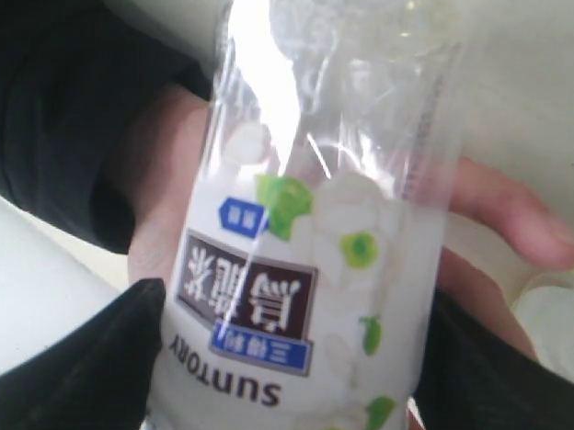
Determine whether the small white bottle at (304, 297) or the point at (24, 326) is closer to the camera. small white bottle at (304, 297)
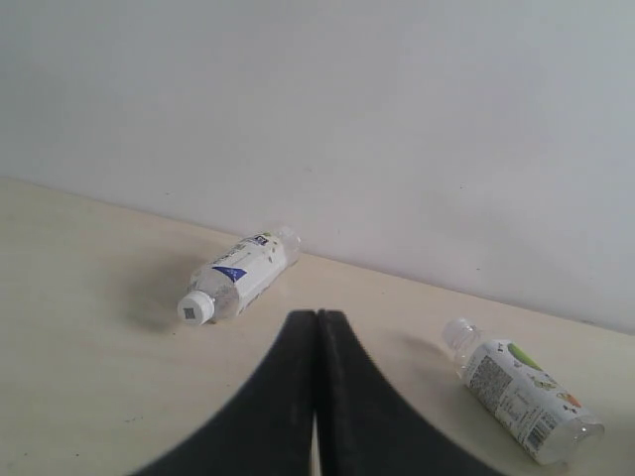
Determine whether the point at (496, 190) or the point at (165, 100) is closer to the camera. point at (165, 100)
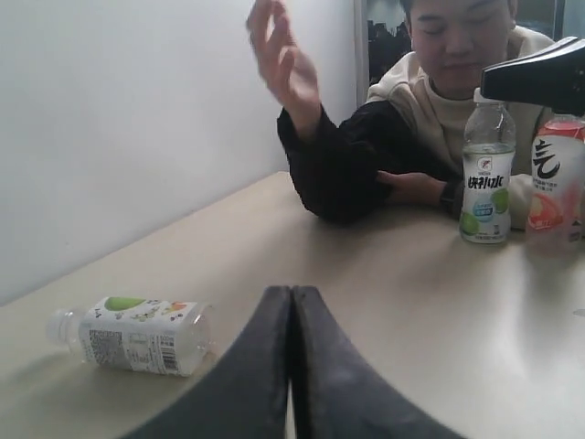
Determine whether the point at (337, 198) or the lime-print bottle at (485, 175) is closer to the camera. lime-print bottle at (485, 175)
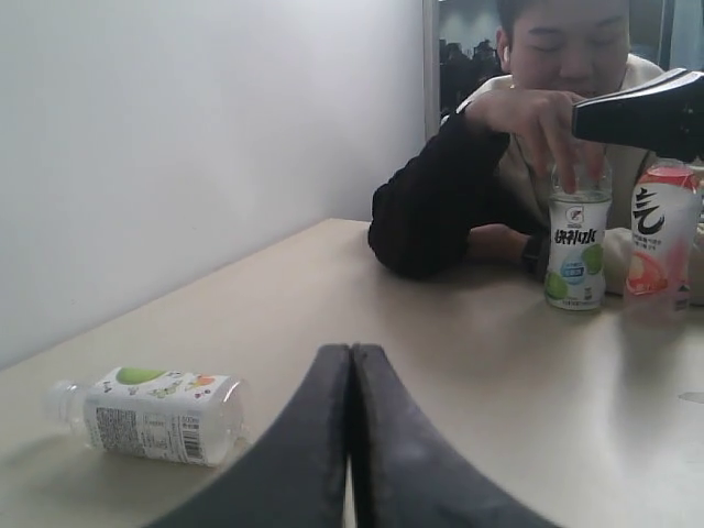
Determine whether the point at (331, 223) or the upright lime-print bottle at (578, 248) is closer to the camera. upright lime-print bottle at (578, 248)
